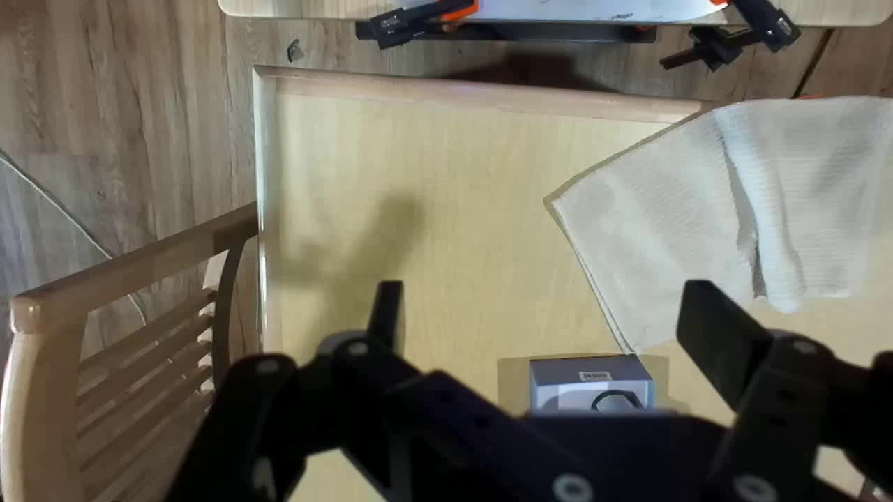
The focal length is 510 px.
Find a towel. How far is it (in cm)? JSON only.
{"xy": [733, 204], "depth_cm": 52.9}
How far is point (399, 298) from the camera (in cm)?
14.2
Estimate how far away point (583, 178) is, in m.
0.52
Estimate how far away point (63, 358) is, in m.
0.49
